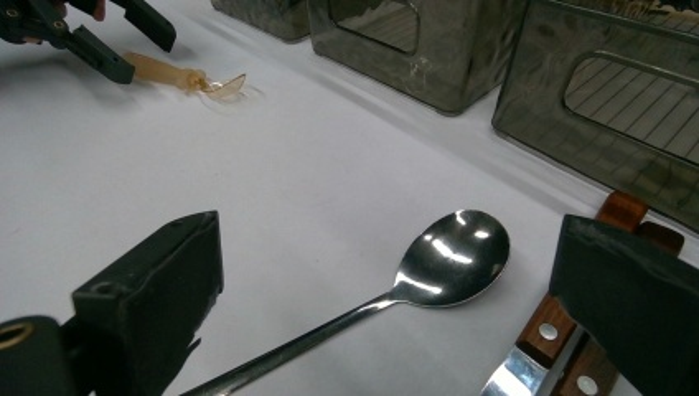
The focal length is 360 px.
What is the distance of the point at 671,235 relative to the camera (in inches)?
5.97

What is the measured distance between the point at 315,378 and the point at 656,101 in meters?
0.26

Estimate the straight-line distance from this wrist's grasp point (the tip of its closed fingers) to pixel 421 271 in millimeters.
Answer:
51

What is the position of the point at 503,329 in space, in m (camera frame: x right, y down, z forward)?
(0.060, 0.051, 0.139)

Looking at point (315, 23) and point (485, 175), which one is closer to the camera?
point (485, 175)

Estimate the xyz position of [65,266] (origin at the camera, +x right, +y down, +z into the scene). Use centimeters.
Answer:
(-13.9, 3.4, 17.4)

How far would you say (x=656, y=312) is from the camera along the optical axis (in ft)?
0.20

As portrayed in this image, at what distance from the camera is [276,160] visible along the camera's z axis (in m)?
0.21

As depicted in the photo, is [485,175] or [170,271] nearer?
[170,271]

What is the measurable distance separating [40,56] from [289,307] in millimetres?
377

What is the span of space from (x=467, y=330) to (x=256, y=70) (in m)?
0.25

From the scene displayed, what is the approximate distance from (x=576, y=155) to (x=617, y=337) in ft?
0.46

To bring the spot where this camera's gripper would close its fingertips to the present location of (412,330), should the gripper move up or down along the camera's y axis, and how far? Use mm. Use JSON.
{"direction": "down", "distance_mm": 46}

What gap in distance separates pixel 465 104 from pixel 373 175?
83 mm

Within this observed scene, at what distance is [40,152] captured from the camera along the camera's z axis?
0.784ft

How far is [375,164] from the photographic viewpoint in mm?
207

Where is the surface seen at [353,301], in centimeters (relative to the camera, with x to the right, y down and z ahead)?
(0.2, 4.3, 15.1)

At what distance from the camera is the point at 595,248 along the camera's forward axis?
0.241ft

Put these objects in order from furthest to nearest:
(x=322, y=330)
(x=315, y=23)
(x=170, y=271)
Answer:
(x=315, y=23), (x=322, y=330), (x=170, y=271)

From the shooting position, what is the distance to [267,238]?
0.18 metres

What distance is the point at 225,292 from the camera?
15.8 cm

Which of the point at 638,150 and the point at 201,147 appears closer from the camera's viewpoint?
the point at 638,150

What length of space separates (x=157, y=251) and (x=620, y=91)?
0.28 meters

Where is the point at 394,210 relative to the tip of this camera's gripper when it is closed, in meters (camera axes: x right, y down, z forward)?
(0.015, 0.000, 0.071)

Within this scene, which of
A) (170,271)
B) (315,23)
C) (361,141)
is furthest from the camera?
(315,23)

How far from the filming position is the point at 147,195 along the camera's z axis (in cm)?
20.4

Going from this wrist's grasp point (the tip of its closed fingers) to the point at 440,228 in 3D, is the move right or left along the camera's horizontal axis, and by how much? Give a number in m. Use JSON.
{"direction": "right", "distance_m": 0.031}
